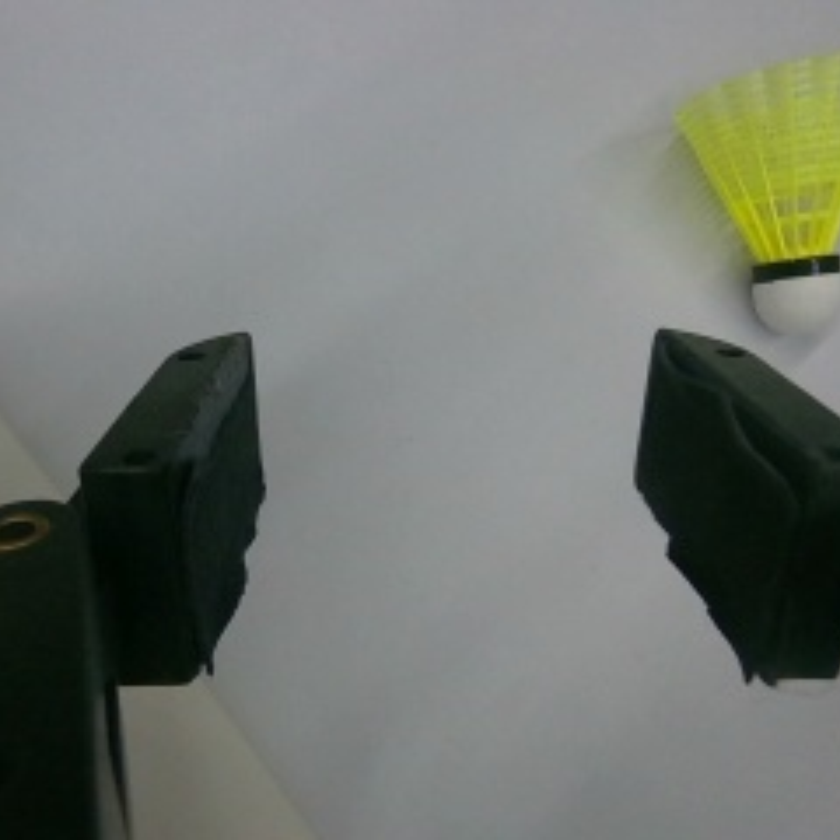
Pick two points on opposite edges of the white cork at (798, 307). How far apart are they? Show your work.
Actual size: about 1.8 cm
Edge pixels: (798, 278), (798, 334)
Size in pixels = 334 - 278 = 56 px
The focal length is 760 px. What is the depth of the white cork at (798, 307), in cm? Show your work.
Distance from the camera = focal length * actual size / size in pixels = 760 * 1.8 / 56 = 24.4 cm
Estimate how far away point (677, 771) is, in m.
0.23
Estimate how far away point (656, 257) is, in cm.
26.3
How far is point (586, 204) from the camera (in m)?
0.27
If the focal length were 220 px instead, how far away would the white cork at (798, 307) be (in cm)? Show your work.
Distance from the camera = focal length * actual size / size in pixels = 220 * 1.8 / 56 = 7.1 cm
